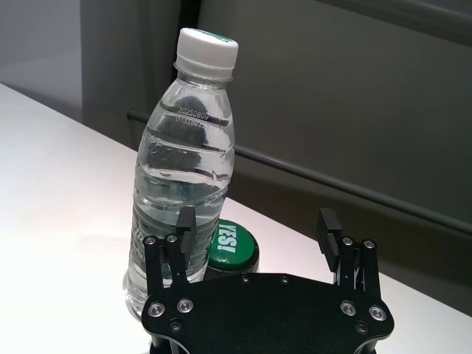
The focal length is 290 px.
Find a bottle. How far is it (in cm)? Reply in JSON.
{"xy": [186, 154], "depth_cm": 16.3}
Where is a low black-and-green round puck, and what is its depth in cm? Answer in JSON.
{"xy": [234, 248], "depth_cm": 29.5}
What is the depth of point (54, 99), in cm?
53.5
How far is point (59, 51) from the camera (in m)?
0.483
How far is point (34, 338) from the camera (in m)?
0.216
